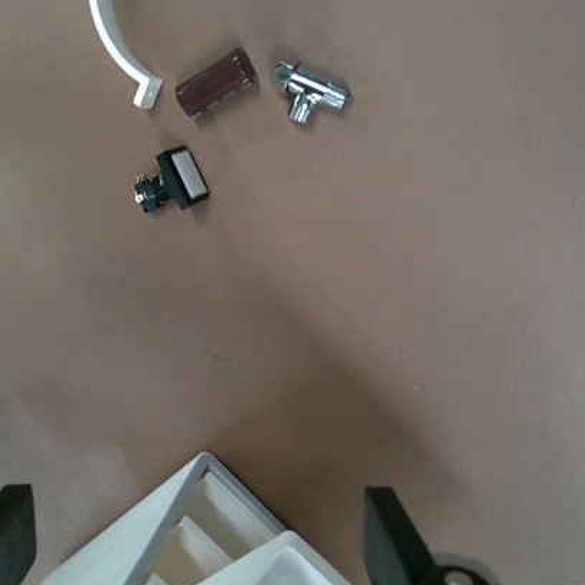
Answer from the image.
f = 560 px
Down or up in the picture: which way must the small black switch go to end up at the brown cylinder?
up
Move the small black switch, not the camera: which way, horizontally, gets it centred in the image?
right
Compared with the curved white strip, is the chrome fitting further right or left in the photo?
right
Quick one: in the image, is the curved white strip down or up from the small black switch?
up
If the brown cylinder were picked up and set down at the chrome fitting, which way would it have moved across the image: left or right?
right
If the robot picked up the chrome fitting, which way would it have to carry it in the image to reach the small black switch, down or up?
down
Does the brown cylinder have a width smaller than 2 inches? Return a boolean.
True
